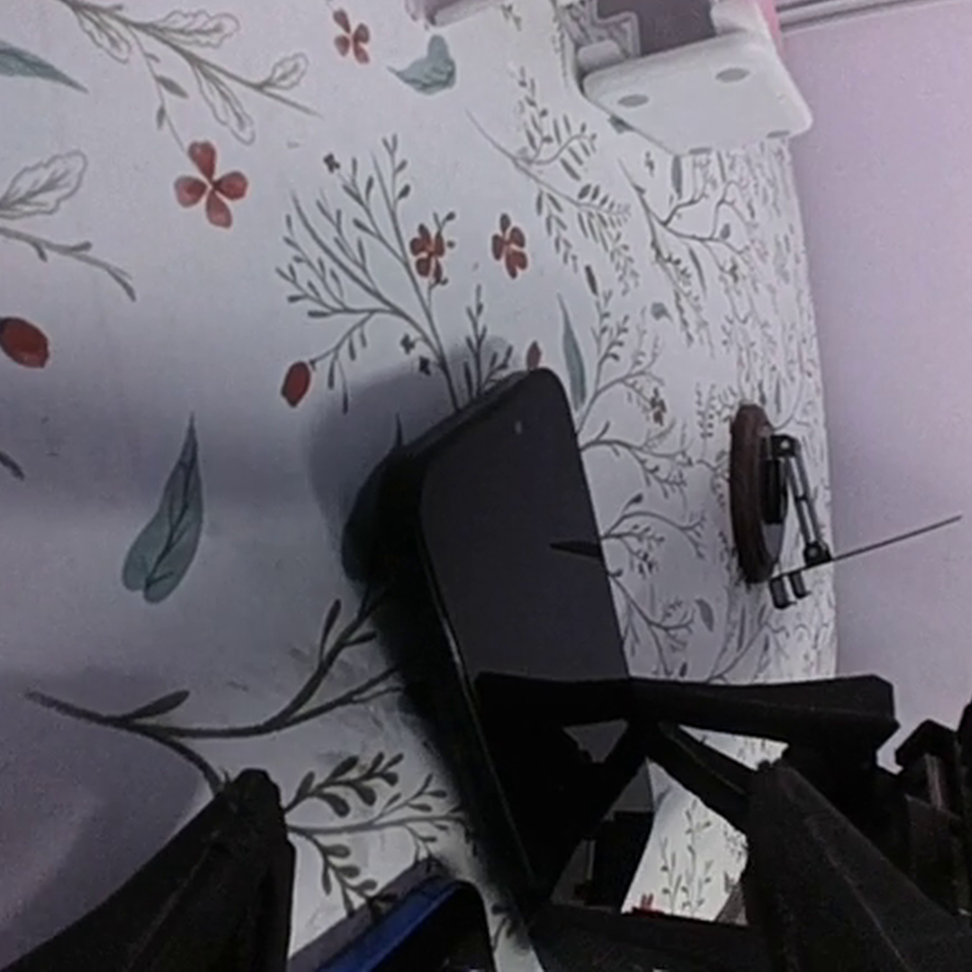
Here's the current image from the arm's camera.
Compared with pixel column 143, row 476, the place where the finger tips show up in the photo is lower.
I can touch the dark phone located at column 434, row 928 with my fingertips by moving 0.016 meters to the left, 0.055 meters down and 0.009 meters forward.
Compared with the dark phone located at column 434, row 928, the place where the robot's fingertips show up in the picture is higher.
